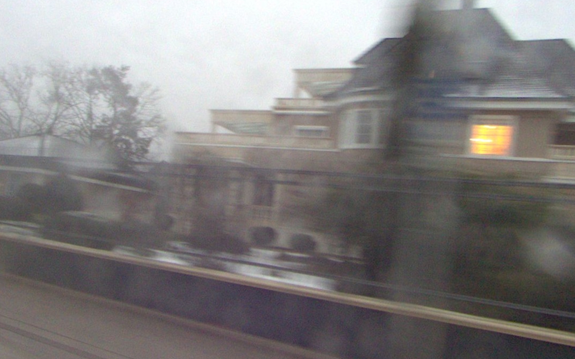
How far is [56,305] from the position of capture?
6.68 m

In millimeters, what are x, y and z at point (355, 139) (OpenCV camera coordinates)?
(3273, -1860, 27000)

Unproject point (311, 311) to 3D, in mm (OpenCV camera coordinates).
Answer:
(270, 1484, 6138)

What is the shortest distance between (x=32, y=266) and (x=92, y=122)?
189ft

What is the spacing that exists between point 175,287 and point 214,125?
27.2m

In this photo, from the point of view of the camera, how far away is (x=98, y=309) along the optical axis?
6.86m

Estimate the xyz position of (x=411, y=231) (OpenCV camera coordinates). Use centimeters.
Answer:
(136, 56, 605)

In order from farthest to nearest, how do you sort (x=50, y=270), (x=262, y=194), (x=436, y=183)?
(x=50, y=270) > (x=262, y=194) > (x=436, y=183)

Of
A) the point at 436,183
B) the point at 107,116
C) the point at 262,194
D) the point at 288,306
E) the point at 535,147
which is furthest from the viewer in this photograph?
the point at 107,116

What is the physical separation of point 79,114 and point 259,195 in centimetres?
6101

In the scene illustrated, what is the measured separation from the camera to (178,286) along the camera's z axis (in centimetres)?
694

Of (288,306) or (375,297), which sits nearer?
(288,306)

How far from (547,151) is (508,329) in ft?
72.2

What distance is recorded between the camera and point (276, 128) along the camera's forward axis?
32.2m

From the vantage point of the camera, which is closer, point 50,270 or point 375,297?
point 375,297

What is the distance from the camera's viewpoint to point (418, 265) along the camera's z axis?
5.62 m

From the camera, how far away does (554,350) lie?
16.7 ft

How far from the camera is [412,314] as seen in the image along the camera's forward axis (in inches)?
219

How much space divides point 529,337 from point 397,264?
1.88m

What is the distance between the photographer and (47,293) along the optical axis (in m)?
7.28

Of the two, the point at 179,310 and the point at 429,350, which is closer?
the point at 429,350

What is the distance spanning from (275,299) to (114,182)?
10.5 ft

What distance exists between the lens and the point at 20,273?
8.43 m
